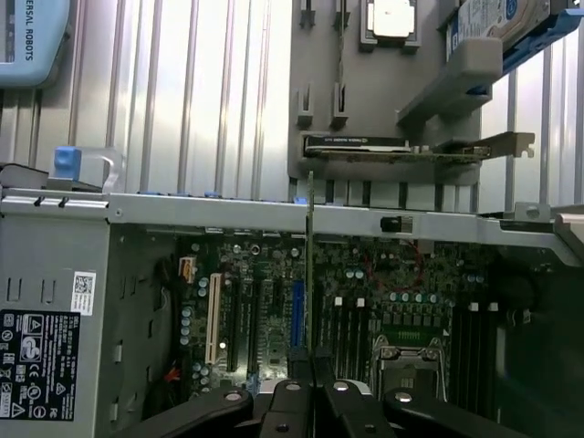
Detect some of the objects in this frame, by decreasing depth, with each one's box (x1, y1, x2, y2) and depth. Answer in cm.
green motherboard: [178, 233, 495, 398], 36.6 cm
hard drive: [446, 0, 581, 74], 26.3 cm
gray metal computer case: [0, 189, 581, 437], 21.3 cm

